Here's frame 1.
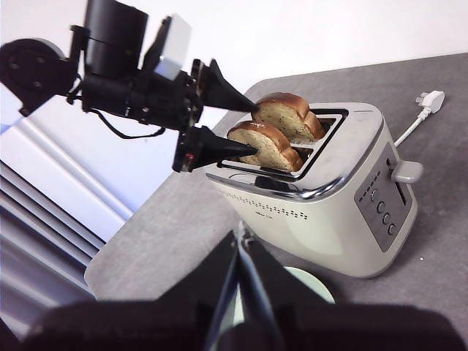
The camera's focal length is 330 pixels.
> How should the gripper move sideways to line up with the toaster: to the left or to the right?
Right
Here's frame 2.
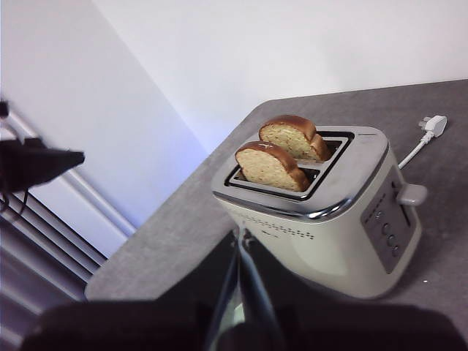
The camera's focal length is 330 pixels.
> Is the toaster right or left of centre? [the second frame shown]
Right
